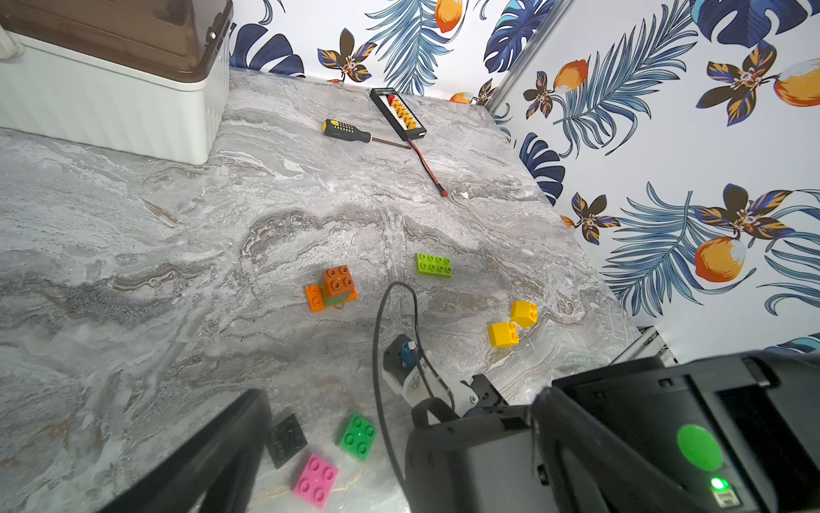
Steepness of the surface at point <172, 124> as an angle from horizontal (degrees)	85
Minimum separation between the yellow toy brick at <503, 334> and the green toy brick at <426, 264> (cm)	10.0
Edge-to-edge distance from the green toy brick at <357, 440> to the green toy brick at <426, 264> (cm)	21.7
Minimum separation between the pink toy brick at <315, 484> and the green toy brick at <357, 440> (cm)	1.7
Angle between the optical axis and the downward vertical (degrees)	40
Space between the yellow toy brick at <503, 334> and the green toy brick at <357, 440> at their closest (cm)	22.6
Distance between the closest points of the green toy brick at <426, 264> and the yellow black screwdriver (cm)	21.2
